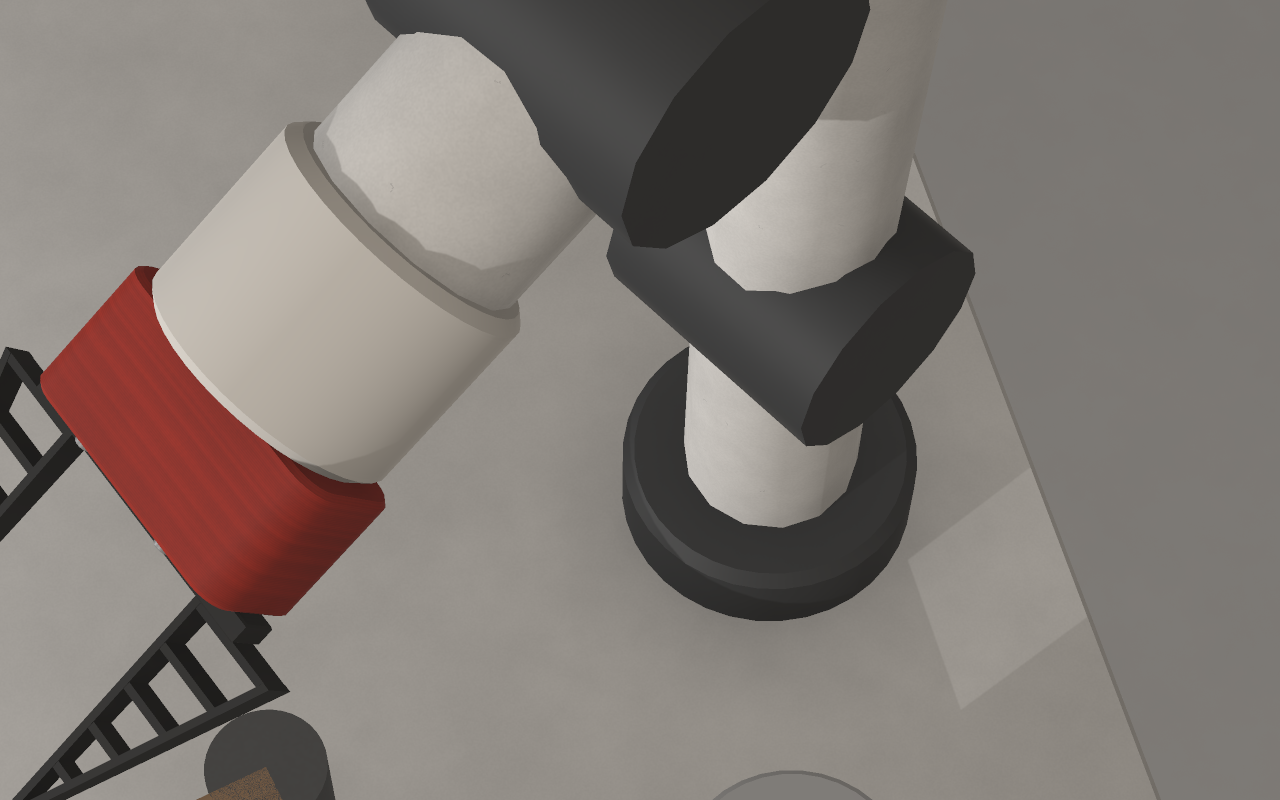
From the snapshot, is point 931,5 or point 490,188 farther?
point 931,5

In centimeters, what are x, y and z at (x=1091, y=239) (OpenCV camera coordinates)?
(32.2, -11.4, 229.3)

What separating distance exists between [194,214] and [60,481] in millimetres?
119

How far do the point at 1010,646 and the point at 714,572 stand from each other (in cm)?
11.0

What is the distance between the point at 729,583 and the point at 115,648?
216 mm

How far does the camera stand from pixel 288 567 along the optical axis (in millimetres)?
743

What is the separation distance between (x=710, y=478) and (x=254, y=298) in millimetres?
397

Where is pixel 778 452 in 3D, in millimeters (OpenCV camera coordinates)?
(46, 17, 1060)

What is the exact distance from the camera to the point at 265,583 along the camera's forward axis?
742mm

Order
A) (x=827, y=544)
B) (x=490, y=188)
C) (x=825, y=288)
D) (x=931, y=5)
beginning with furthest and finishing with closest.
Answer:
(x=827, y=544)
(x=825, y=288)
(x=931, y=5)
(x=490, y=188)

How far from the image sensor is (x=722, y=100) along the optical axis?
2.296 ft

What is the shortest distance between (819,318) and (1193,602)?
124.7 cm

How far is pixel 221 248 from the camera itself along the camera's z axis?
0.727 meters

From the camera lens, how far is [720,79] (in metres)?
0.691

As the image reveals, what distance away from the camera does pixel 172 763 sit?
3.620ft

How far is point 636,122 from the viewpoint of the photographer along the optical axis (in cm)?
68.5

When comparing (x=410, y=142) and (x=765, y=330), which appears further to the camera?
(x=765, y=330)

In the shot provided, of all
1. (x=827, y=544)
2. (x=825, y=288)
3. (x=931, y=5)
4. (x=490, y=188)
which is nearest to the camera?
(x=490, y=188)

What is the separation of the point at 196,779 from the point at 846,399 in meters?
0.272

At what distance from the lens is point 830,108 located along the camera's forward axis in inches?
34.89

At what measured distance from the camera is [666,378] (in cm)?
113.7

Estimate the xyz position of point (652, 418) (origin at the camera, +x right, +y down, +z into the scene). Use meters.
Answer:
(0.004, 0.007, 1.129)
